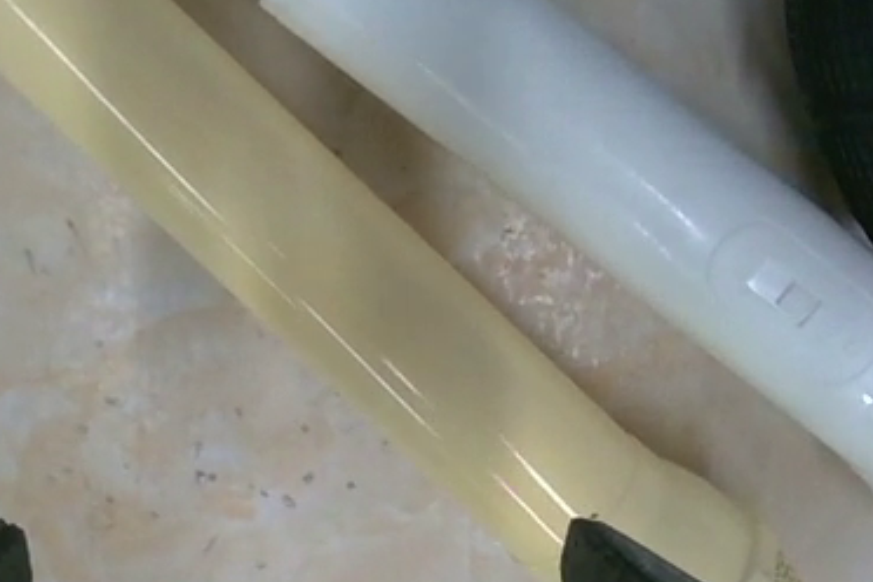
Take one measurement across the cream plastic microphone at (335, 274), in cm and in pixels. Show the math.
Physical size ≈ 3.2 cm
Edges: (282, 335), (393, 211)
Size in the image = √((393 - 282)² + (335 - 211)²) = 166 px
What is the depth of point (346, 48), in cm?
17.7
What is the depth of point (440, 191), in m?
0.213
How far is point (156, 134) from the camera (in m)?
0.180
